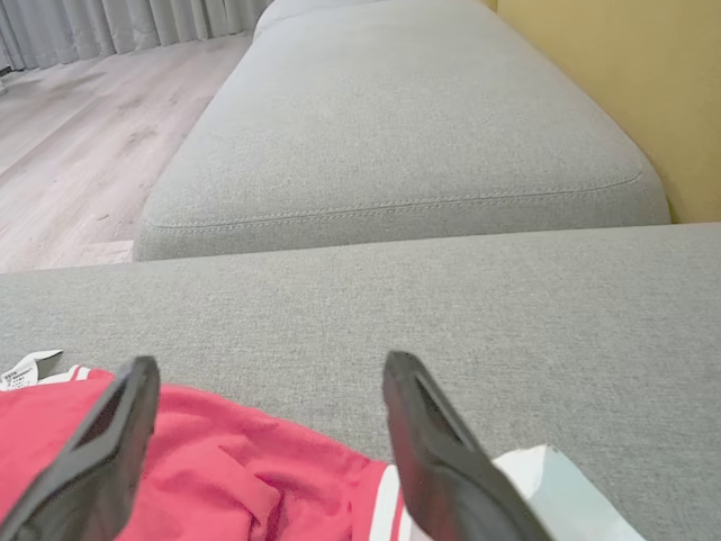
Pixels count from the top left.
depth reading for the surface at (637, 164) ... 59.3 centimetres
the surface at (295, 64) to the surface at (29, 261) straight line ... 79.3 centimetres
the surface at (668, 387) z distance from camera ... 26.9 centimetres
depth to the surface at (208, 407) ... 23.9 centimetres
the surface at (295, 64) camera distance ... 94.9 centimetres
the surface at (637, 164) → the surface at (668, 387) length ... 37.9 centimetres
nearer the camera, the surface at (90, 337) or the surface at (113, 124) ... the surface at (90, 337)
